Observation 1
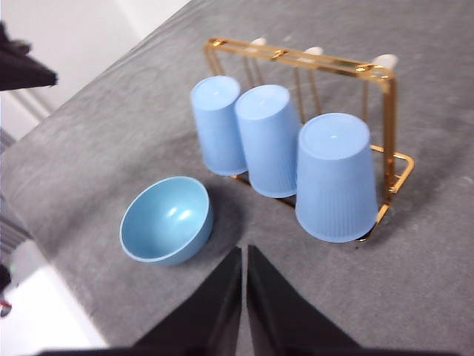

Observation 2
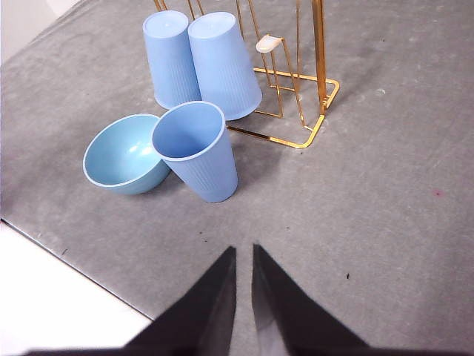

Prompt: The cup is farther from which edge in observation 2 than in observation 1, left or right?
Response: Right

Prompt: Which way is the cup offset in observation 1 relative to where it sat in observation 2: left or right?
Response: Right

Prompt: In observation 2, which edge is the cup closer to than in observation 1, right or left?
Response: Left

